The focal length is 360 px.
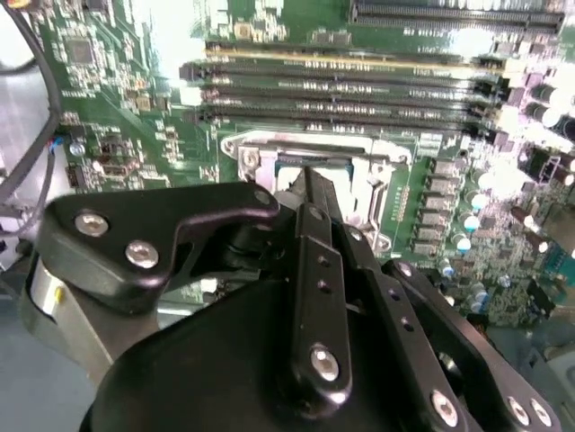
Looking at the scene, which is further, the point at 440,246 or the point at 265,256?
the point at 440,246

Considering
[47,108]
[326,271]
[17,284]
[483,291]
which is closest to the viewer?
[326,271]

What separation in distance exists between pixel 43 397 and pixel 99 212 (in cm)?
17.9

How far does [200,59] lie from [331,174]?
0.285ft

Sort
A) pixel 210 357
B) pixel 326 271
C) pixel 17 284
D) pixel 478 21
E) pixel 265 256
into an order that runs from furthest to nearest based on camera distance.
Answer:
1. pixel 17 284
2. pixel 478 21
3. pixel 265 256
4. pixel 326 271
5. pixel 210 357

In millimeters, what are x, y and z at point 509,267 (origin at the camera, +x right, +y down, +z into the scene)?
(143, 35, 225)

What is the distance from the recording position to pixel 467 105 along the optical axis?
0.577 feet

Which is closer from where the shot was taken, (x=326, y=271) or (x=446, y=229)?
(x=326, y=271)

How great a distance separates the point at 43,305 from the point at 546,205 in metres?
0.24

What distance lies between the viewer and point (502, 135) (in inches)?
6.56

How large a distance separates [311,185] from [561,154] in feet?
0.46

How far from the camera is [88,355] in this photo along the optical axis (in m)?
0.07

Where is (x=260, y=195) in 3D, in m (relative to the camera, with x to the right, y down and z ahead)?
(-0.009, -0.006, 0.117)

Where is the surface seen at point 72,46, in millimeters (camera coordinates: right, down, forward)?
(-107, -84, 176)

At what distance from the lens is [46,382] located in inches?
7.90

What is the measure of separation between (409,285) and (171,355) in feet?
0.26

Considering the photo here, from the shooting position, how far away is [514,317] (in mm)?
245

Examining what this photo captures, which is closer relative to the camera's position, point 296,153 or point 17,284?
point 296,153

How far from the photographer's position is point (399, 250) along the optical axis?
223 millimetres

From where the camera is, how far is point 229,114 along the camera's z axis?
18.5 centimetres

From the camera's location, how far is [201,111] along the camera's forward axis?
0.17 metres

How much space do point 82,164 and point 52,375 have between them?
124 millimetres

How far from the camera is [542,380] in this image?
199mm
